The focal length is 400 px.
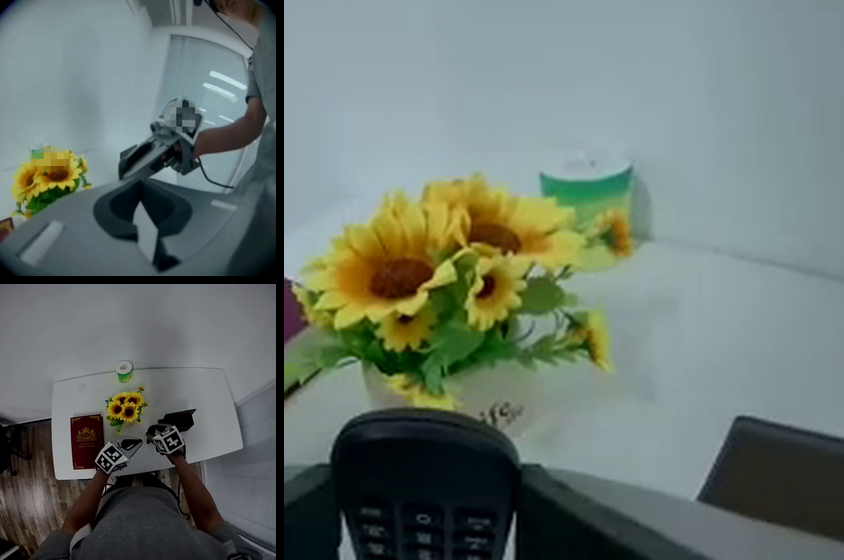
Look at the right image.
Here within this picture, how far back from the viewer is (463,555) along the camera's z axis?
3.97 inches

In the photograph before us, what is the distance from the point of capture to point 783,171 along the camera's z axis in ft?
1.28

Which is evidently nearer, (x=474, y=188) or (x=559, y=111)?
(x=474, y=188)

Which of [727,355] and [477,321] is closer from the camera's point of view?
[477,321]

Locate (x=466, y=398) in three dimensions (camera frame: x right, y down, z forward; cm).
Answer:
(-5.5, 7.2, 23.1)

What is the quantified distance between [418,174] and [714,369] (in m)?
0.46

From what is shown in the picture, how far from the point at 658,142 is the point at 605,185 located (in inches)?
3.16

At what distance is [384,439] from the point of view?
9.0cm

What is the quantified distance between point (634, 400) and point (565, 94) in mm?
314

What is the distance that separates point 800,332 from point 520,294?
0.914 ft

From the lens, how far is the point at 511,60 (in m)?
0.42

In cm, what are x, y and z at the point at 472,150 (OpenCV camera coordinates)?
(-11.4, -17.0, 50.5)

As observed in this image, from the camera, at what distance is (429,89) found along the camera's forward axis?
474 millimetres

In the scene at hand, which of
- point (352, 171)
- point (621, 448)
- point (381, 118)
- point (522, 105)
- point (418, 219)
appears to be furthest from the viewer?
point (352, 171)

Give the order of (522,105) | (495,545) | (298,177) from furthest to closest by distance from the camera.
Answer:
(298,177) → (522,105) → (495,545)

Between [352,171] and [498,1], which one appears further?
[352,171]

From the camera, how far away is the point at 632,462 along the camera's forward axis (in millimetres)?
267

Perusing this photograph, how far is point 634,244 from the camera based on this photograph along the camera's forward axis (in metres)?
0.48

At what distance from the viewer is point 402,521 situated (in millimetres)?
94

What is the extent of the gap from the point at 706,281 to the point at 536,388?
22.9cm

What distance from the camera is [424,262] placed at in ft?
0.67

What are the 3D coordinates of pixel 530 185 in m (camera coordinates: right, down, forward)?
(-0.039, -0.118, 0.503)

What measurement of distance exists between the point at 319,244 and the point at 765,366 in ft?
1.84
